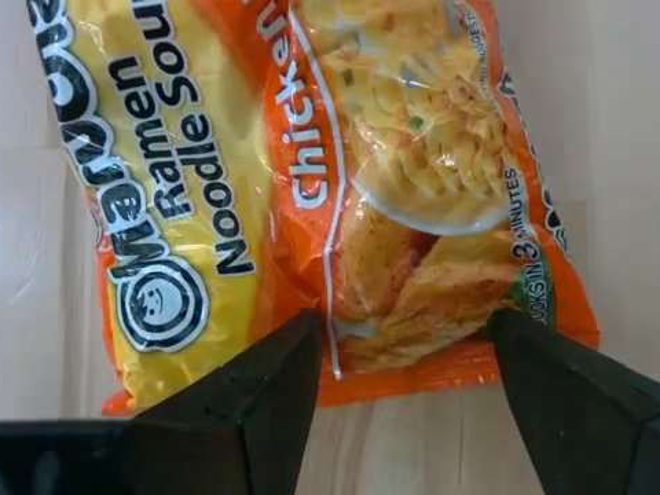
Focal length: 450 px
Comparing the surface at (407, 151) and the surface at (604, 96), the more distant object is the surface at (604, 96).
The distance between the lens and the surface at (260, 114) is 4 inches.
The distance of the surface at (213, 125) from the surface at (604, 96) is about 4 inches.
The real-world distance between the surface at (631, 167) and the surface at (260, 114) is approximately 4 inches.
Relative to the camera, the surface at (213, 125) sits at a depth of 4 inches.
